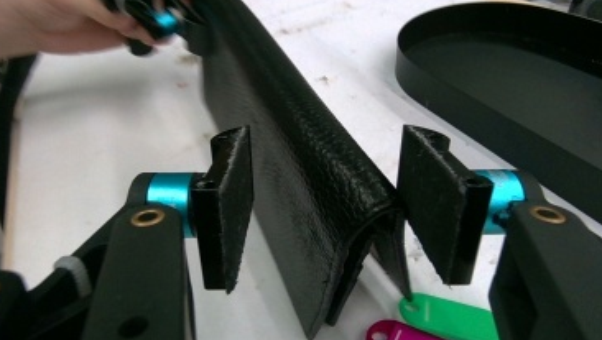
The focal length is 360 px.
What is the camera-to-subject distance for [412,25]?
330mm

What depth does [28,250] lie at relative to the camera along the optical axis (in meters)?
0.215

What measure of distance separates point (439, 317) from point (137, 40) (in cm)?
30.1

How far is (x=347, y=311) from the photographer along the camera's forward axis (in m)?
0.170

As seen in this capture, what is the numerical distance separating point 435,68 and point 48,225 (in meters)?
0.325

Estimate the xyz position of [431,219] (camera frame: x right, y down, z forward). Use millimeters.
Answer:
(34, 13, 92)

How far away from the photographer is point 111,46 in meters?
0.321

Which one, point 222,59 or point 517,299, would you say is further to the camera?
point 222,59

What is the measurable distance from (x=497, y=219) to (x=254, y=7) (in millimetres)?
471

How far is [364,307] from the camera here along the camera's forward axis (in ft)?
0.560

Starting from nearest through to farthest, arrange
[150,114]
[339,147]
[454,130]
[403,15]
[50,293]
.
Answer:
[50,293] → [339,147] → [454,130] → [150,114] → [403,15]

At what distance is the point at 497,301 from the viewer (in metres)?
0.077

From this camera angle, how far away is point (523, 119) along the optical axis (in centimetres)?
26.1

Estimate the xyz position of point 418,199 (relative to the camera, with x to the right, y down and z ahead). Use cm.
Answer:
(3.3, 0.8, 10.0)

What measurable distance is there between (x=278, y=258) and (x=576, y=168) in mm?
165

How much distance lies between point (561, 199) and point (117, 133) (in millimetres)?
319

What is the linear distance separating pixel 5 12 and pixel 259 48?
0.760 feet

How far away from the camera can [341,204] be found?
0.106 meters

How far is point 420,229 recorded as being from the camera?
9.9 centimetres

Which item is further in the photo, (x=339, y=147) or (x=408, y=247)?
(x=408, y=247)

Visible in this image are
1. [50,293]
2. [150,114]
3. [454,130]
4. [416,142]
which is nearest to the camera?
[50,293]

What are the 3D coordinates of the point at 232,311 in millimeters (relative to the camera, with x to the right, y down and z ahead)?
(-34, 70, 175)

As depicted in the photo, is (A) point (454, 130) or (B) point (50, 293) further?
(A) point (454, 130)
